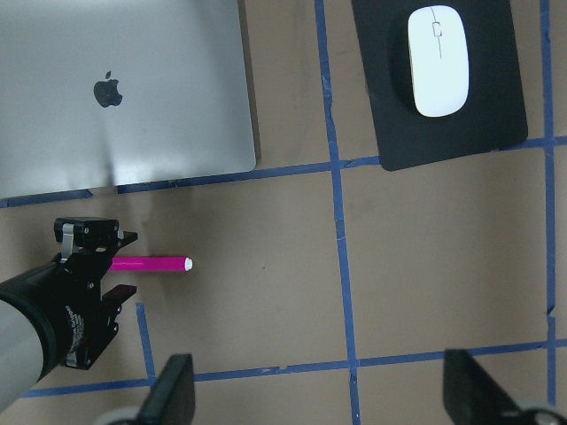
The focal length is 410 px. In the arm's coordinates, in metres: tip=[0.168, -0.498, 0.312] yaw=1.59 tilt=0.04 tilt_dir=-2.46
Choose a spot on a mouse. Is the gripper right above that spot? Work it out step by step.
Mouse: at (436, 30)
Spot straight below the gripper: (303, 240)
Error right in the picture ≈ 0.139 m
Error up in the picture ≈ 0.216 m
Picture right, in the arm's axes = (cos(yaw), sin(yaw)) = (cos(1.59), sin(1.59)) = (-0.019, 1.000)
Picture up, in the arm's axes = (-sin(yaw), cos(yaw)) = (-1.000, -0.019)
Move = error right × picture right + error up × picture up = 0.139 × (-0.019, 1.000) + 0.216 × (-1.000, -0.019) = (-0.219, 0.135) m
New position = tip + move = (0.168, -0.498) + (-0.219, 0.135) = (-0.051, -0.363) m
Length of the move = √((-0.219)² + 0.135²) = 0.257 m
Lined up (within 0.02 m)? 0.257 ≥ 0.02, so no
